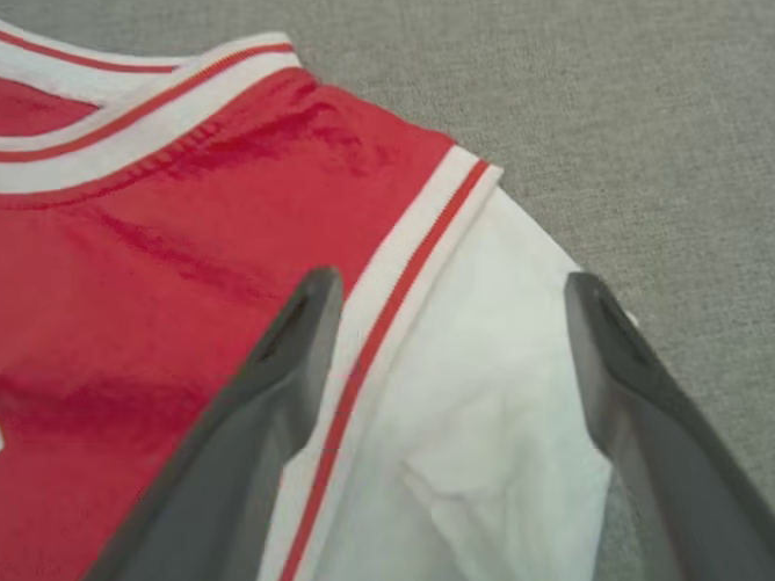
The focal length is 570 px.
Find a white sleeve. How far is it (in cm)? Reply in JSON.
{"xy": [460, 550], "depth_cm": 12.5}
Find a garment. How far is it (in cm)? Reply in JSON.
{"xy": [0, 260], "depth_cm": 16.1}
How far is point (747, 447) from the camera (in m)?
0.134
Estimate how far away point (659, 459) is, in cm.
7.1
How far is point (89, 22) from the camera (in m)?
0.204
